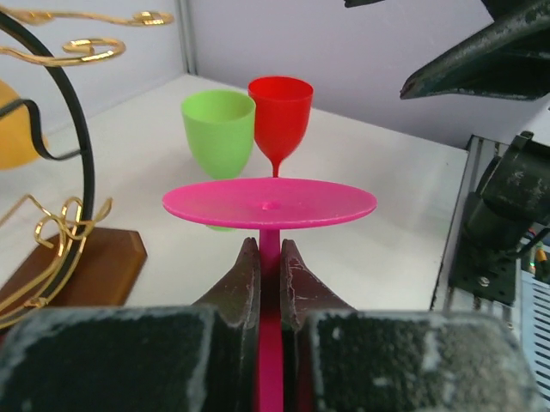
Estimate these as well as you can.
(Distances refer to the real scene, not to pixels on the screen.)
Q: Say how far the point at 448,97 is from the point at 494,152.
A: 5.5 in
Q: The point at 494,152 farther than the point at 368,239 by?
A: 7.3 in
Q: What is the depth value of the point at 76,29?
A: 24.8 in
Q: Measure the point at 76,29 to the point at 282,97, straight line.
A: 18.5 in
Q: Is the camera more than 11 in away from the point at 282,97? (Y/N)
A: Y
Q: Where along the depth axis is the point at 90,245, counting from the camera?
A: 16.2 in
Q: Tell me the distance from the viewpoint to the point at 410,212.
A: 19.8 in
